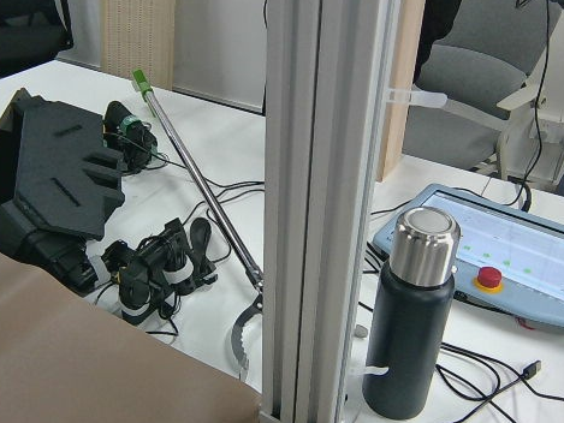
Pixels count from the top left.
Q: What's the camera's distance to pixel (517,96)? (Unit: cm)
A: 173 cm
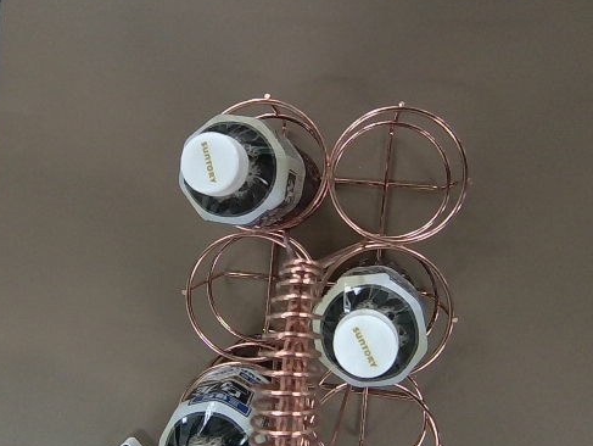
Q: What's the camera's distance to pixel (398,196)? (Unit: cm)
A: 47 cm
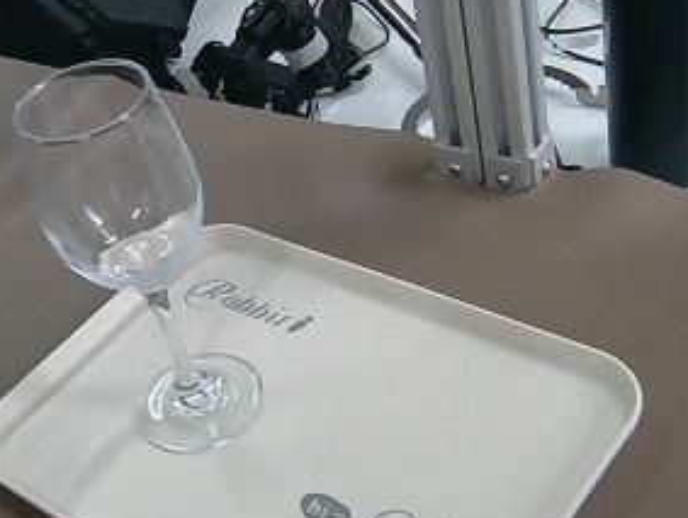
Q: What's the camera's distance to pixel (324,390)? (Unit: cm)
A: 60 cm
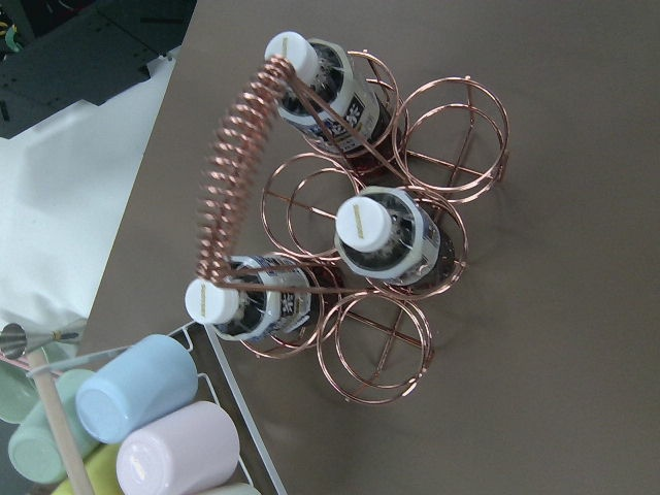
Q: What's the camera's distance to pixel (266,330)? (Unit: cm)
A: 33 cm
